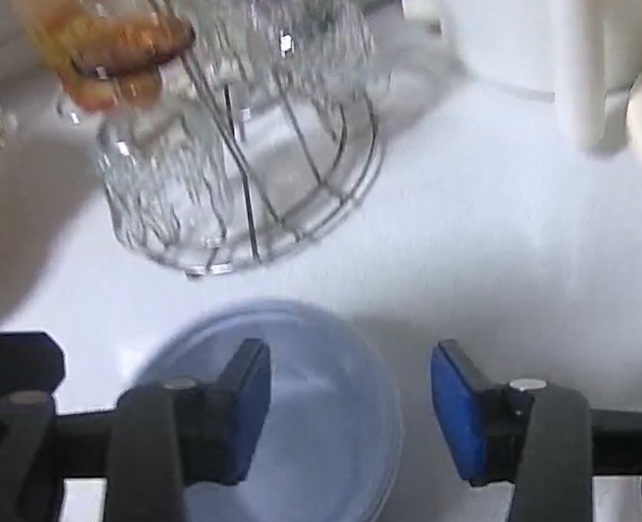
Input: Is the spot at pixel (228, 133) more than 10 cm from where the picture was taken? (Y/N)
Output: Y
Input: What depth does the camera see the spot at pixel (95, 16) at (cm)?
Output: Its depth is about 34.5 cm.
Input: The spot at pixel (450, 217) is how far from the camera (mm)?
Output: 347 mm from the camera.
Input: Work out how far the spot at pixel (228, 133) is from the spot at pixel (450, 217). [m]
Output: Estimated: 0.120 m.
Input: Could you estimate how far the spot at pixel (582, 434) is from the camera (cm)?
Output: Somewhere near 8.2 cm.
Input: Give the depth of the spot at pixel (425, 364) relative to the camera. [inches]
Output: About 11.9 in from the camera.
